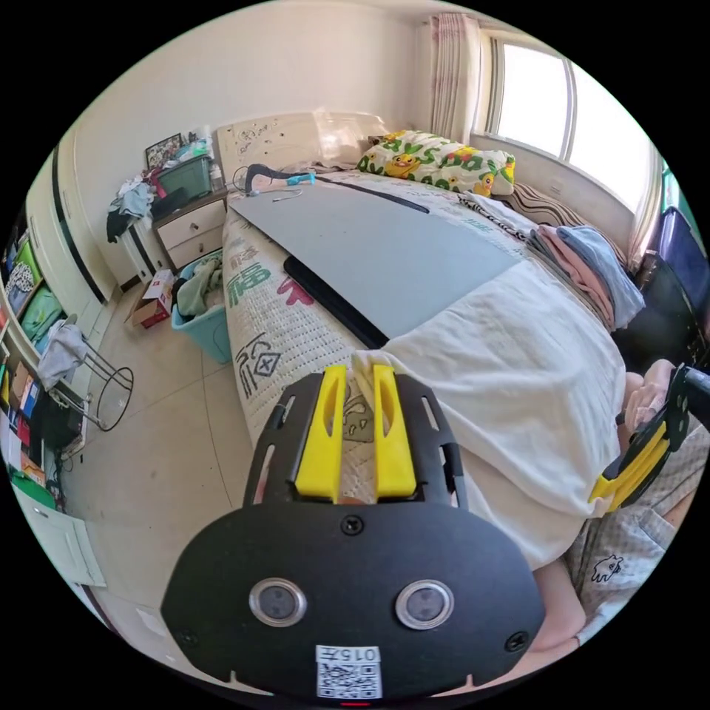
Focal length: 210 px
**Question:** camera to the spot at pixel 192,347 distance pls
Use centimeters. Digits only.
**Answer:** 92.7

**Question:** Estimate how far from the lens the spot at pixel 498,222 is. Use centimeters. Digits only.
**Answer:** 62.6

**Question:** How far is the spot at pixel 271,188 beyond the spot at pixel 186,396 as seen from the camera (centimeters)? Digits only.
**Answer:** 24.0

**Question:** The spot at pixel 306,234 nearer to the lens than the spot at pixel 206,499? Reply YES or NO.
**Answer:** YES

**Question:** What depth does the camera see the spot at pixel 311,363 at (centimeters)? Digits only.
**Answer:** 23.5

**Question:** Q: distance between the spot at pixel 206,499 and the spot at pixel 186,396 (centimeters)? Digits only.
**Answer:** 49.1

